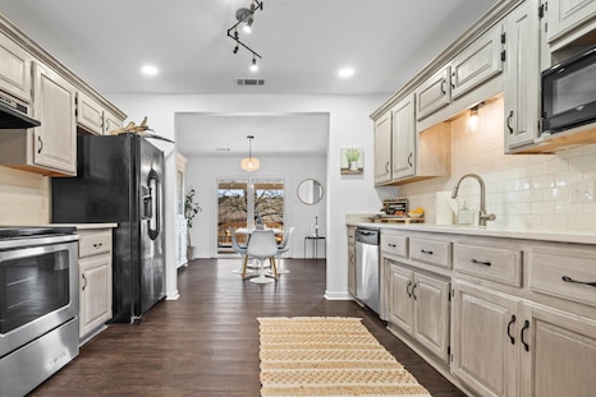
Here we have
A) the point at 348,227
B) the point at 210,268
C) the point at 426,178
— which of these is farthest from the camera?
the point at 210,268

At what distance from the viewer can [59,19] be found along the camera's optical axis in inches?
103

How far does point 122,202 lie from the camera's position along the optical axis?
310cm

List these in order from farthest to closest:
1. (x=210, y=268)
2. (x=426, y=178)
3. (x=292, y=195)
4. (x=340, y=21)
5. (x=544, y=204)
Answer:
(x=292, y=195) → (x=210, y=268) → (x=426, y=178) → (x=340, y=21) → (x=544, y=204)

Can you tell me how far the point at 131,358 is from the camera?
227cm

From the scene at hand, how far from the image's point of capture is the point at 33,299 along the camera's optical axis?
1.84 metres

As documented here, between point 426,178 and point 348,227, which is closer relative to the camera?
point 426,178

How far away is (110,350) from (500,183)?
3.00 meters

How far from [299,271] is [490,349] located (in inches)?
188

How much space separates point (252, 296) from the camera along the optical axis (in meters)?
4.18

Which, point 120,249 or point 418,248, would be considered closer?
point 418,248

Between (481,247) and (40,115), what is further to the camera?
(40,115)

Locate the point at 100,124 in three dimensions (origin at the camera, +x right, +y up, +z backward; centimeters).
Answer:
(-194, 72, -339)

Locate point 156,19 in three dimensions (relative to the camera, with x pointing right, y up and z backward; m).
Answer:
(-1.07, 1.34, -2.69)

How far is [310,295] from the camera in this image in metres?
4.35

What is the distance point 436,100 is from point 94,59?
3.05 metres

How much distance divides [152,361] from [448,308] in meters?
1.86

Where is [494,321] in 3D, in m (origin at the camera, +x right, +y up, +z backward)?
(0.90, -0.57, -1.74)

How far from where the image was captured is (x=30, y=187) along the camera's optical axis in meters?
2.77

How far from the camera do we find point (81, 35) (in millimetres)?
2839

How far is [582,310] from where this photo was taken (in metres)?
1.33

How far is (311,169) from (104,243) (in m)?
6.41

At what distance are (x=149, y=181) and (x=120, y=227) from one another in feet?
1.79
